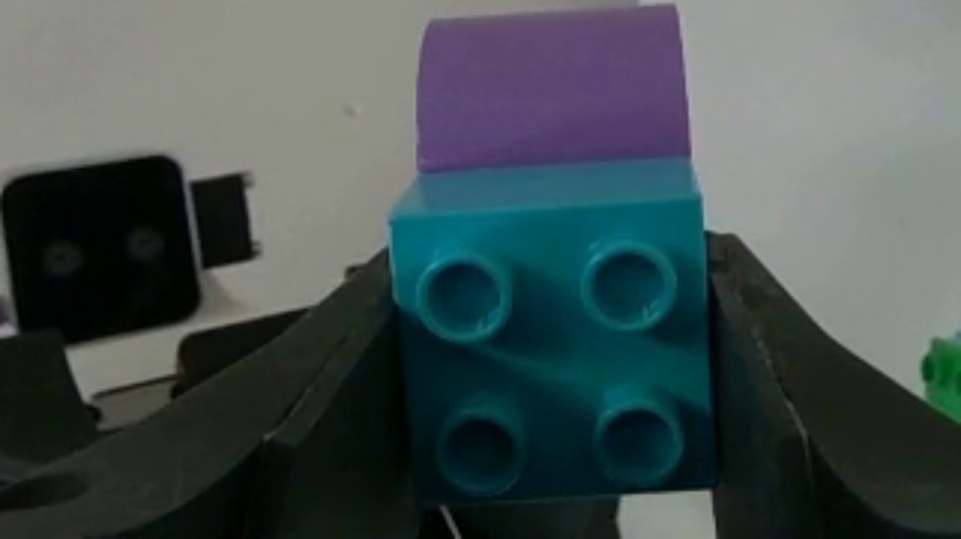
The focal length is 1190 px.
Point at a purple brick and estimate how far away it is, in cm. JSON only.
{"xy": [543, 88], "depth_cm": 13.9}
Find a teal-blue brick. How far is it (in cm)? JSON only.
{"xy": [552, 282], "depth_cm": 11.7}
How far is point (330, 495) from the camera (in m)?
0.091
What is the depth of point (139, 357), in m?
0.280
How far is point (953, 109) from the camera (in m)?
0.416
